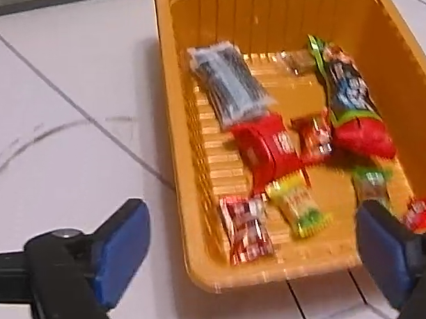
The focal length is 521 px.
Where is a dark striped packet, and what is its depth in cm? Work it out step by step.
Pixel: (229, 82)
Endpoints: (207, 93), (250, 70)
Span in pixels = sqrt((250 - 207)**2 + (93 - 70)**2) = 49 px
True span ~ 4.1 cm
Distance = focal length * true span / span in pixels = 521 * 4.1 / 49 = 43.6 cm
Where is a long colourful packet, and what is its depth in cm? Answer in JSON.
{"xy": [354, 89], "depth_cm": 43.8}
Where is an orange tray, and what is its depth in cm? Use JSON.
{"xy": [404, 74], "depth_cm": 42.8}
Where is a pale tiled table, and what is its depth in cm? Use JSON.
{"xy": [45, 124], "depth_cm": 40.8}
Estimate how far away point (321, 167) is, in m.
0.406
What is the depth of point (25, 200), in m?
0.356
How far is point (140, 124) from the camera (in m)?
0.420
